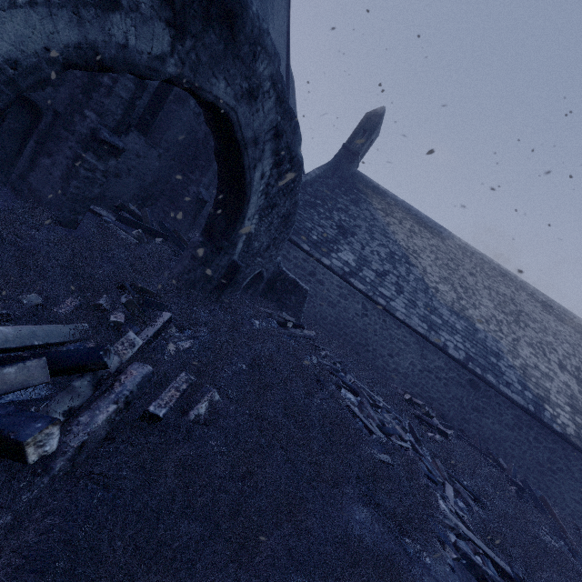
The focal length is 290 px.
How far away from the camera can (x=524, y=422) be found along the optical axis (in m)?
12.1

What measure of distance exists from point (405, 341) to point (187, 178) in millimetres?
10956

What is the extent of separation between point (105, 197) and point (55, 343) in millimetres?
7189

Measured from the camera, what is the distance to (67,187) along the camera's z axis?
6.08 meters

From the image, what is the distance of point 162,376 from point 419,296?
12.8 m

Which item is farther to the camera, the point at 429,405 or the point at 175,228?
the point at 429,405

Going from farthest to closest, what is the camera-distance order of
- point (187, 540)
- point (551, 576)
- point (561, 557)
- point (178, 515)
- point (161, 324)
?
point (561, 557)
point (551, 576)
point (161, 324)
point (178, 515)
point (187, 540)

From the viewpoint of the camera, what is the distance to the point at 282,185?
711 cm

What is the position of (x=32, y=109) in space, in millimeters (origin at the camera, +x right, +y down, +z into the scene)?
(-5275, -3699, 5934)

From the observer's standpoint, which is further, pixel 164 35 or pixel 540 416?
pixel 540 416

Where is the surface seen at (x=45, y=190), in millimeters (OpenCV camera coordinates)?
(-5230, -2137, 6188)

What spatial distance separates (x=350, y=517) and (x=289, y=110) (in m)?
6.71

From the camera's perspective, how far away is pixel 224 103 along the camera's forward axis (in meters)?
4.18

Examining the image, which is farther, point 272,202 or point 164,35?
point 272,202

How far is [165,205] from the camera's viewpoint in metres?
10.4

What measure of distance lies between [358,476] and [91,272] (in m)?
5.33

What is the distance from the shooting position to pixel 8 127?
19.0ft

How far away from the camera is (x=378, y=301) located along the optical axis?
42.1 ft

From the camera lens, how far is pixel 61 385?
2.98 m

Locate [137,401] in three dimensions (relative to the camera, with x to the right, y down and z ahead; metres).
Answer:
(-1.65, 1.19, 3.13)

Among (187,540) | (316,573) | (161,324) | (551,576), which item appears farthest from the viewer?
(551,576)

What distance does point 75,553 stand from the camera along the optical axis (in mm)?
1852

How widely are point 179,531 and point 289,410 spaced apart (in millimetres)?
2798
